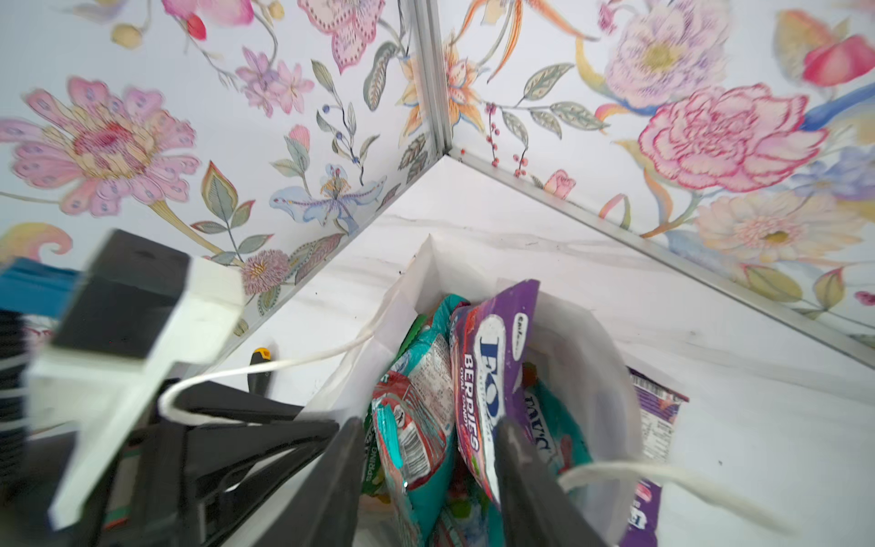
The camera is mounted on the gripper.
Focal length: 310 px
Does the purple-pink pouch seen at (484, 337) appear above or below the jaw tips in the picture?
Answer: Above
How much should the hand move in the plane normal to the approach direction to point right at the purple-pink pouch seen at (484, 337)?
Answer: Right 3.7 cm; down 3.3 cm
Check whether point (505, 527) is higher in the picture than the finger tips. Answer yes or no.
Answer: No
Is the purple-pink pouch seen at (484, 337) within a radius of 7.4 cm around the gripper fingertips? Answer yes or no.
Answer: No
